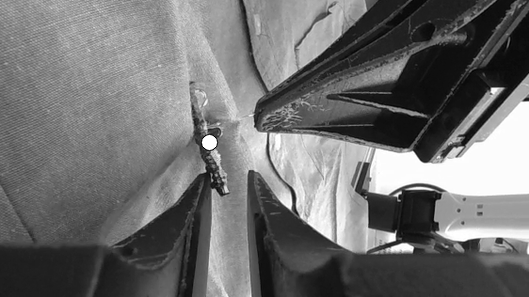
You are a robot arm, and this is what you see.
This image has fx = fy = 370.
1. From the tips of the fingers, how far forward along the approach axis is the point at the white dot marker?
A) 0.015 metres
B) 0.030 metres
A)
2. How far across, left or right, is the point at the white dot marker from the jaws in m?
Left 0.008 metres.
